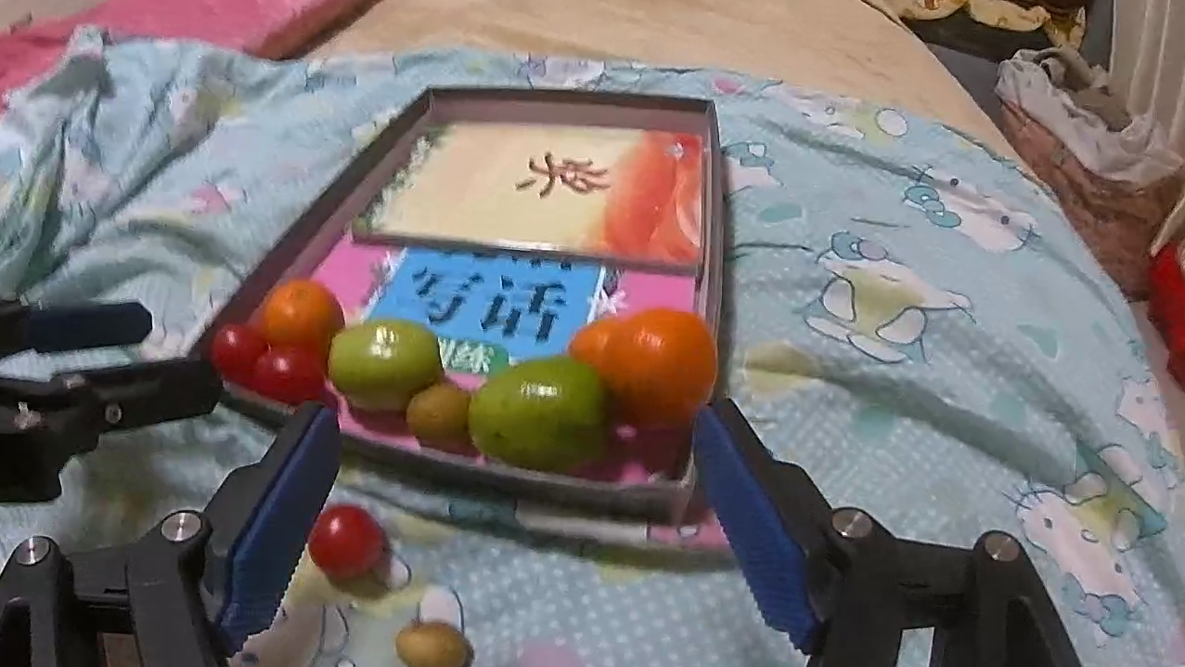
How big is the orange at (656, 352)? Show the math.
Real span: about 4.0 cm
Edge pixels: (656, 308), (656, 427)
Span in pixels = 427 - 308 = 119 px
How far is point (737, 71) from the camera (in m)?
0.47
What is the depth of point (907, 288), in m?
0.23
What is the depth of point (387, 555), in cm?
19.2
